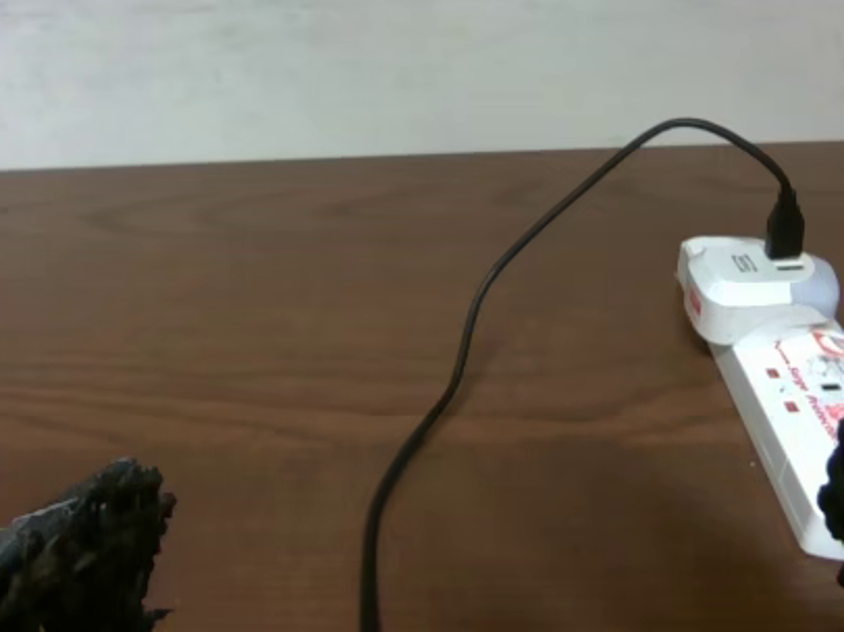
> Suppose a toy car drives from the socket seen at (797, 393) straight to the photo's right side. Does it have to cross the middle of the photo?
no
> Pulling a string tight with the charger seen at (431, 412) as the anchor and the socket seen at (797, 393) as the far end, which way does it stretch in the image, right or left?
right
